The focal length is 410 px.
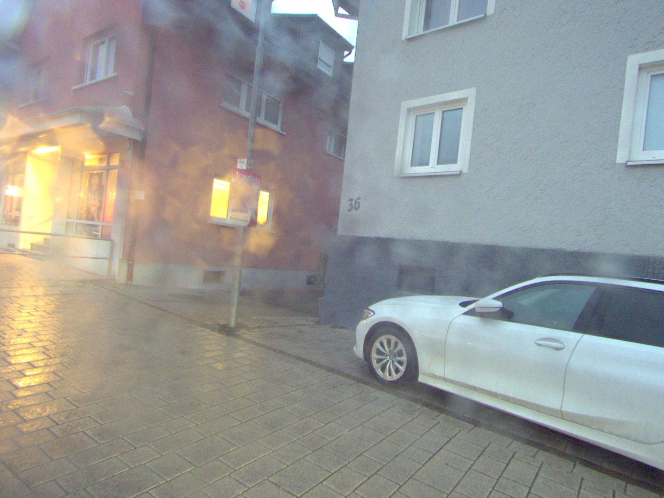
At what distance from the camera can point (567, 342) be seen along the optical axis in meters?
3.17

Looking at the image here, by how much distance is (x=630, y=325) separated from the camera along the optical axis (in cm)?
292

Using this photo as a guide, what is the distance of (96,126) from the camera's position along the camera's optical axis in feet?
30.2

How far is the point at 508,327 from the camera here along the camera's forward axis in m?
3.51

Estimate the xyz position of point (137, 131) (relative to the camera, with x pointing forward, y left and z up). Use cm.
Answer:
(987, 448, 262)

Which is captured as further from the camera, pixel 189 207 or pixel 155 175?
pixel 189 207

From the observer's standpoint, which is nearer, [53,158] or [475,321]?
[475,321]

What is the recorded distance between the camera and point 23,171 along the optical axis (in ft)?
45.5

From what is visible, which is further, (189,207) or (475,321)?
(189,207)

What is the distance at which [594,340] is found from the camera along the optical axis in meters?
3.05

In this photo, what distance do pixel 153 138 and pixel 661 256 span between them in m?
10.3

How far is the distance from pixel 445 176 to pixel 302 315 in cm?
469

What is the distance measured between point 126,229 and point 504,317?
358 inches

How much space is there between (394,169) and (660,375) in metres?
5.14

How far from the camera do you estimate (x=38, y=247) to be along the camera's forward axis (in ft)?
42.5

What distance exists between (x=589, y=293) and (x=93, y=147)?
11.7 m

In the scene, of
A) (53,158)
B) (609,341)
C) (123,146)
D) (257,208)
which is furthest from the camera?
(53,158)

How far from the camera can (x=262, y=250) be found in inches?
526

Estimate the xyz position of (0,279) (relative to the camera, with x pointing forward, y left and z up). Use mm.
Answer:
(8526, 6549, -589)

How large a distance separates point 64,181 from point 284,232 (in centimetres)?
625

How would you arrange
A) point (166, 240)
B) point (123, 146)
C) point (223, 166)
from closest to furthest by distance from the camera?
1. point (123, 146)
2. point (166, 240)
3. point (223, 166)

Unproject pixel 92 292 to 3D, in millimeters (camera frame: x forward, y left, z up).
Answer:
(8205, 4616, -812)

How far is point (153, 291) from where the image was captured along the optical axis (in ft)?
34.1
